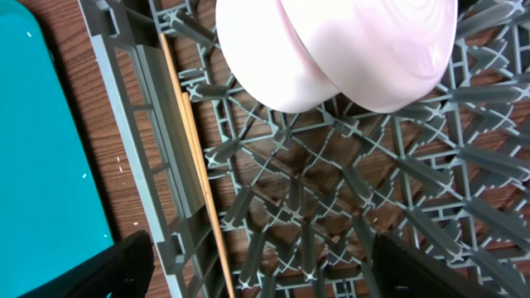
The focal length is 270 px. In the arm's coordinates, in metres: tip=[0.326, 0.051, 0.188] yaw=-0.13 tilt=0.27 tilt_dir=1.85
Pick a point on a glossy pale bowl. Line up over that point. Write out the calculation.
Glossy pale bowl: at (331, 50)
Spot straight below the gripper: (283, 150)
Gap right in the picture ≈ 0.027 m
Gap up in the picture ≈ 0.073 m
Picture right, in the arm's axes = (cos(yaw), sin(yaw)) = (cos(-0.13), sin(-0.13)) = (0.992, -0.130)
Picture up, in the arm's axes = (-sin(yaw), cos(yaw)) = (0.130, 0.992)
Move = gap right * picture right + gap up * picture up = 0.027 * (0.992, -0.130) + 0.073 * (0.130, 0.992) = (0.036, 0.069) m
Target = tip + move = (0.326, 0.051) + (0.036, 0.069) = (0.362, 0.120) m
Distance to move = sqrt(0.036^2 + 0.069^2) = 0.078 m
Lined up before moving (within 0.02 m)? 0.078 >= 0.02, so no
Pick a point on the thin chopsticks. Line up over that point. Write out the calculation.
Thin chopsticks: at (199, 167)
Spot straight below the gripper: (283, 150)
Gap right in the picture ≈ -0.082 m
Gap up in the picture ≈ -0.018 m
Picture right, in the arm's axes = (cos(yaw), sin(yaw)) = (cos(-0.13), sin(-0.13)) = (0.992, -0.130)
Picture up, in the arm's axes = (-sin(yaw), cos(yaw)) = (0.130, 0.992)
Move = gap right * picture right + gap up * picture up = -0.082 * (0.992, -0.130) + (-0.018) * (0.130, 0.992) = (-0.084, -0.007) m
Target = tip + move = (0.326, 0.051) + (-0.084, -0.007) = (0.242, 0.044) m
Distance to move = sqrt((-0.084)^2 + (-0.007)^2) = 0.084 m
Lined up before moving (within 0.02 m)? 0.084 >= 0.02, so no
